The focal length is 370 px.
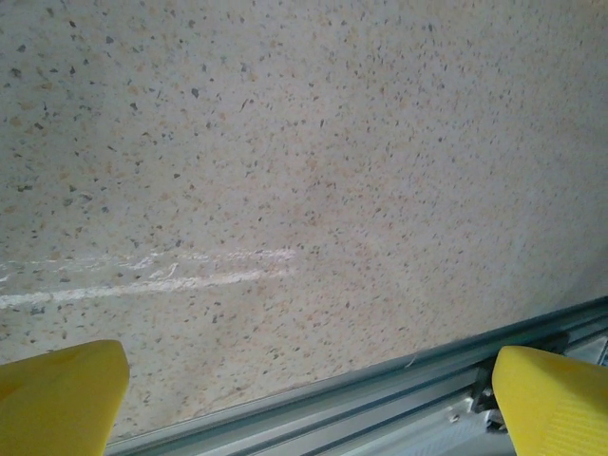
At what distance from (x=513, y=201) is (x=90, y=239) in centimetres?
34.5

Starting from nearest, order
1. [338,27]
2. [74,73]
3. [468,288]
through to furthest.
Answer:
[74,73], [338,27], [468,288]

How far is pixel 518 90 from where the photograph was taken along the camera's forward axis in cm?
29.7

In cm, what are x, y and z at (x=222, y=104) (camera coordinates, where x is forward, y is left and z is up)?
(18.0, 4.0, 6.0)

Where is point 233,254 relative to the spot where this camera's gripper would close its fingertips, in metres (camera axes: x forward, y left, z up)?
(0.116, 0.041, 0.019)

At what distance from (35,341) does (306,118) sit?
0.568ft

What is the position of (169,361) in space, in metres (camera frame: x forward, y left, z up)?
(0.209, 0.076, -0.076)

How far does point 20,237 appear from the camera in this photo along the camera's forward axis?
0.505 ft

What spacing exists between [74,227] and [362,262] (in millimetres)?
178

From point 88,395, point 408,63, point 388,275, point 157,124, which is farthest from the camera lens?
point 388,275

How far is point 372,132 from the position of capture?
23.3cm

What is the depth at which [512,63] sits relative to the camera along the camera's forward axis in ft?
0.926

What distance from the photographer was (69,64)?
0.144 m

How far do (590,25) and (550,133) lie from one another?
0.093 m

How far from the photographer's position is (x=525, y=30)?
0.912 ft

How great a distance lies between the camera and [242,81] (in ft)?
0.595

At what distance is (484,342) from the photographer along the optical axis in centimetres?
41.4

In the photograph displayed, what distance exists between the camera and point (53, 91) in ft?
0.474

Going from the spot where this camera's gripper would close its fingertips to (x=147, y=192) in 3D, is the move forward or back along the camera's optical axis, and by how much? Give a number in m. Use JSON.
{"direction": "forward", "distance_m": 0.082}

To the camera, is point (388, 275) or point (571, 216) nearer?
point (388, 275)

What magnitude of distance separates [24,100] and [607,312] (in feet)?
2.567

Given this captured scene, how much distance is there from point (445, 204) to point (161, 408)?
24.5 cm

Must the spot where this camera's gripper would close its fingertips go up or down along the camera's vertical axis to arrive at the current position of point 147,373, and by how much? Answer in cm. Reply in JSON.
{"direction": "down", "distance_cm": 4.7}

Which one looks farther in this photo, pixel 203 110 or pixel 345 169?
pixel 345 169

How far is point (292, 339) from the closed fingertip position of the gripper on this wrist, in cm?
16.6

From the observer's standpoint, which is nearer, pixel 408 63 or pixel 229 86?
pixel 229 86

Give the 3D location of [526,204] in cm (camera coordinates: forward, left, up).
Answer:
(35.9, -21.8, 2.2)
